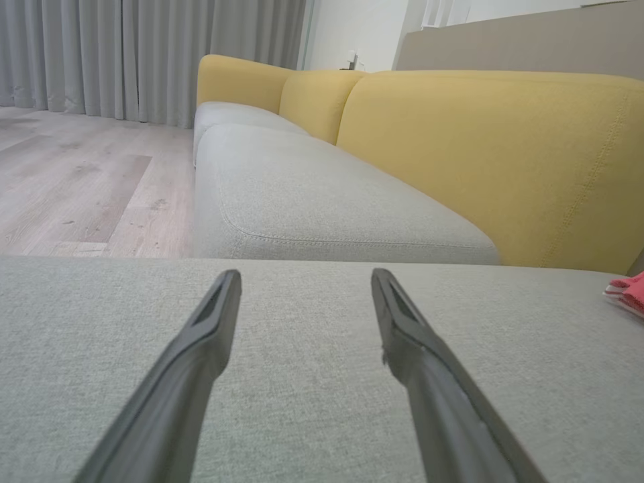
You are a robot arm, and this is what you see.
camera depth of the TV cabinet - TV cabinet not visible
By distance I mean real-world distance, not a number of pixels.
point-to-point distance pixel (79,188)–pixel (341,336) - 151.6 cm
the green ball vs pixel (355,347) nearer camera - no green ball in view
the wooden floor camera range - 118.4 cm
